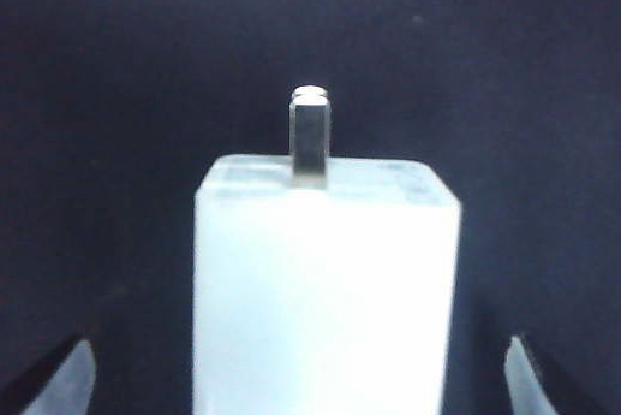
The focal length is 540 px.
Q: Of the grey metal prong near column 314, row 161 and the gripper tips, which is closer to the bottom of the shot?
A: The gripper tips.
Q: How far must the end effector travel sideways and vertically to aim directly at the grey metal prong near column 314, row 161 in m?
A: 0.002 meters right, then 0.026 meters up.
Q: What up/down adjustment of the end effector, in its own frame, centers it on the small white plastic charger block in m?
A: 0.014 meters up.
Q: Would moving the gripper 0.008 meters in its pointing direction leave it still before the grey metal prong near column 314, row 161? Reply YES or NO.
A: YES.
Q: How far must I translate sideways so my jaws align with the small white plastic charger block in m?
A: 0.005 meters right.
